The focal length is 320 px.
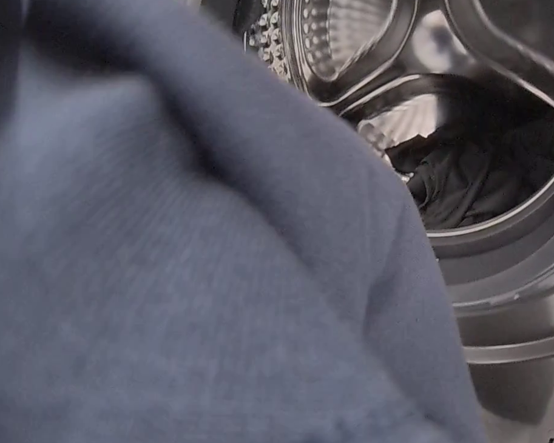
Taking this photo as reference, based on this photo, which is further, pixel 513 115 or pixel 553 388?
pixel 513 115

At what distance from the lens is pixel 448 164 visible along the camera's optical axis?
0.324 meters

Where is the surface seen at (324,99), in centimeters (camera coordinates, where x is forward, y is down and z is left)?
(50.4, -20.8, -7.9)

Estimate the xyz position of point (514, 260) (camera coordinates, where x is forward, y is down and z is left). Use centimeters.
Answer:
(17.8, 3.2, -15.8)

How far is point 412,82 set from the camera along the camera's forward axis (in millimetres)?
389

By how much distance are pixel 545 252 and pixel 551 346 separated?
0.095 meters

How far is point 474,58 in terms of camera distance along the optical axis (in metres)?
0.311

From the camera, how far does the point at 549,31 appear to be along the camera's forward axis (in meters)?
0.246

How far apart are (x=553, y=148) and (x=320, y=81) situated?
36.3cm

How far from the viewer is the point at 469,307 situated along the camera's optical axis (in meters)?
0.211

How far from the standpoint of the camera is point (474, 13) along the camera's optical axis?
27.8cm

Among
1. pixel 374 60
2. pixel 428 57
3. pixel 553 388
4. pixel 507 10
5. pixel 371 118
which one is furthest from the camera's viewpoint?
pixel 371 118

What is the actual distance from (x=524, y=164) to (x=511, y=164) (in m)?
0.016

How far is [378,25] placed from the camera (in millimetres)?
371

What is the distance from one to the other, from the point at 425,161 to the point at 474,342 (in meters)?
0.206

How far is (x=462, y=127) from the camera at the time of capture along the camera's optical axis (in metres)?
0.342

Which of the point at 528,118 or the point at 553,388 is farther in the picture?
the point at 528,118

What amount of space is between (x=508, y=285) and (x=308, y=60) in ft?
1.458

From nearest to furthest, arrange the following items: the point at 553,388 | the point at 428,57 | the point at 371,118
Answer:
the point at 553,388 < the point at 428,57 < the point at 371,118

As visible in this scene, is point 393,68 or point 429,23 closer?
point 429,23

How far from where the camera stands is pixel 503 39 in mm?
279

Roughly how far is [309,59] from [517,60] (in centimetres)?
31.8

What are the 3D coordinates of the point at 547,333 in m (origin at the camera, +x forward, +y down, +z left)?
(0.180, 0.092, -0.195)
